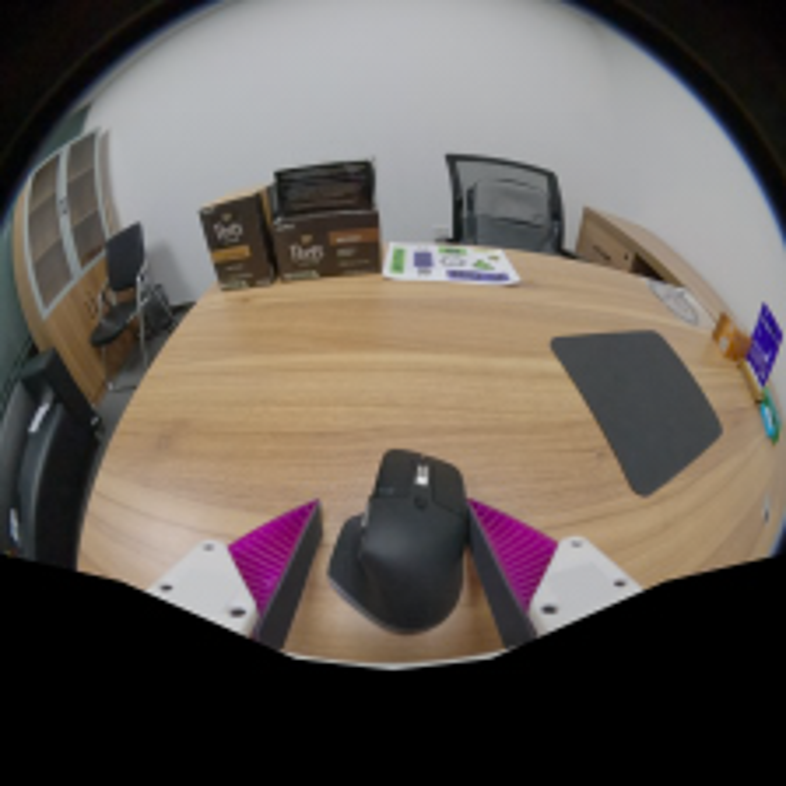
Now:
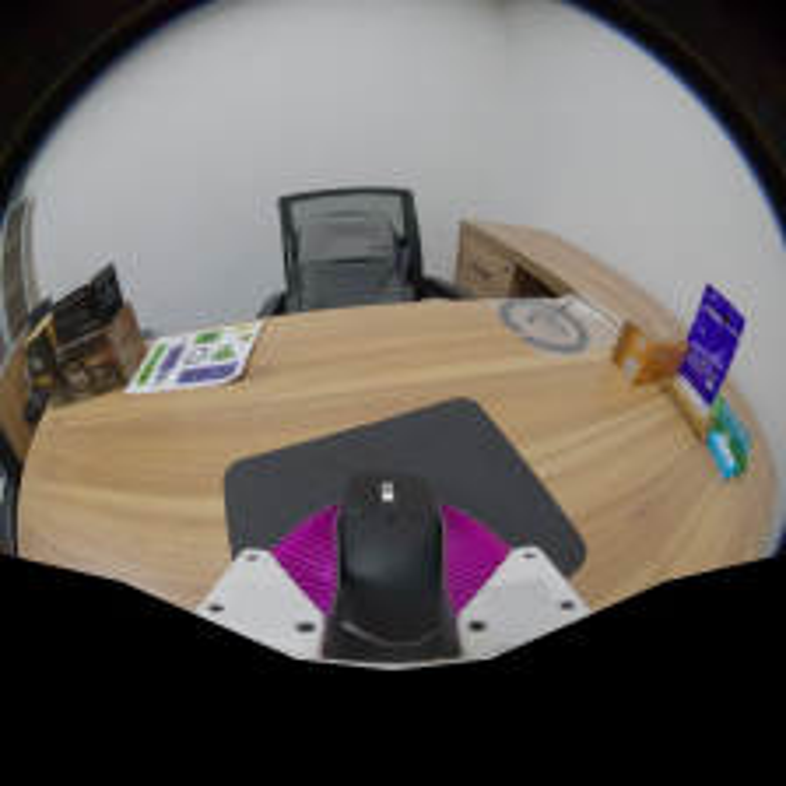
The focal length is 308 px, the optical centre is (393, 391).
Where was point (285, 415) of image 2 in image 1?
[568, 316]
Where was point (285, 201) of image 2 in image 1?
[452, 158]
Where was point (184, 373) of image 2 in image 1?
[451, 272]
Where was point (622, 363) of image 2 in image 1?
[719, 339]
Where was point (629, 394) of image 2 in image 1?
[723, 361]
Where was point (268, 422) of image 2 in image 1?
[559, 318]
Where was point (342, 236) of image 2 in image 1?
[509, 200]
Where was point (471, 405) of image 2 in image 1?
[660, 337]
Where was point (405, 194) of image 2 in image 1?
[550, 176]
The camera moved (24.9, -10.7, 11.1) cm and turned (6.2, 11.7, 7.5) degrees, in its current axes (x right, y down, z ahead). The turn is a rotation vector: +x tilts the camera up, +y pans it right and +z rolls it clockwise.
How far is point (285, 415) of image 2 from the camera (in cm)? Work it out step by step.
In image 1: (568, 316)
Lens distortion: too large to triangulate
Depth by eye ≈ 28.9 cm
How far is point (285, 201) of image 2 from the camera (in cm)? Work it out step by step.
In image 1: (452, 158)
Lens distortion: too large to triangulate
Depth by eye ≈ 74.6 cm
